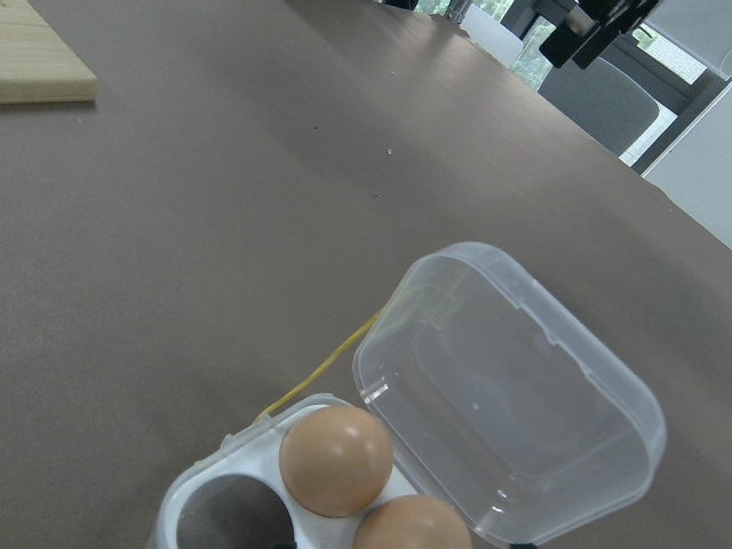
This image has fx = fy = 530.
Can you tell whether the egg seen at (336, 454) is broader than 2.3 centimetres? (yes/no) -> yes
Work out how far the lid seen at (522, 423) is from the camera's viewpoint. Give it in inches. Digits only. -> 8.5
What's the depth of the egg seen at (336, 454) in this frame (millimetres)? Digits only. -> 194
